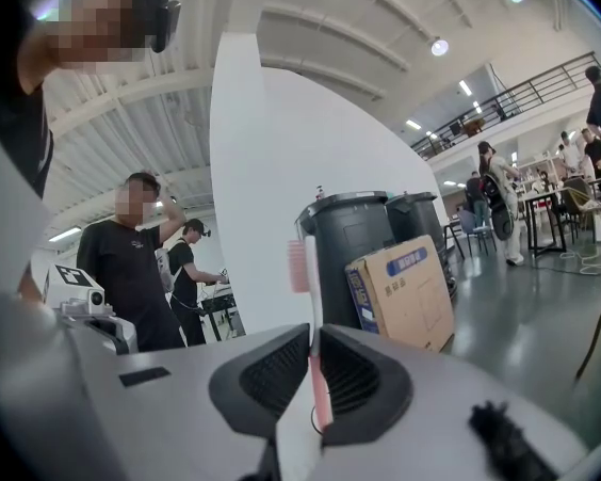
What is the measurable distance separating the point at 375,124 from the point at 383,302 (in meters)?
2.85

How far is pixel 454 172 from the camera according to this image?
12.268 feet

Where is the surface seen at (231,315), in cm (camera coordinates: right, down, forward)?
(-110.0, 116.4, 233.1)

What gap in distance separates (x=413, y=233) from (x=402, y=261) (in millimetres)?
630

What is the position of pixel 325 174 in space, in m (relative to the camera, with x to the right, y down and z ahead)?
(0.229, -0.627, 1.448)

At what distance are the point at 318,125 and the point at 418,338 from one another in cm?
206.2

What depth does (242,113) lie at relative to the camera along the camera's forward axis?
52.7cm

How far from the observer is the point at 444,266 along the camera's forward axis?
45.63 inches

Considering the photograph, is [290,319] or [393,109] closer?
[290,319]

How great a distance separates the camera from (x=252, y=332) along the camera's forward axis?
17.32 inches

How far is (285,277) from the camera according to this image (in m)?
0.50

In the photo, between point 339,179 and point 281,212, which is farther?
point 339,179

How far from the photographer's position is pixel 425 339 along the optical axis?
615mm

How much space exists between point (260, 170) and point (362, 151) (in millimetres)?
1810

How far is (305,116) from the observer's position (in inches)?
60.16

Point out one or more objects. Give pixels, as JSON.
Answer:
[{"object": "toothbrush", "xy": [311, 291]}]

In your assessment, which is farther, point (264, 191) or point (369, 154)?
point (369, 154)

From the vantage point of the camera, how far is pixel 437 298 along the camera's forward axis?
0.71m
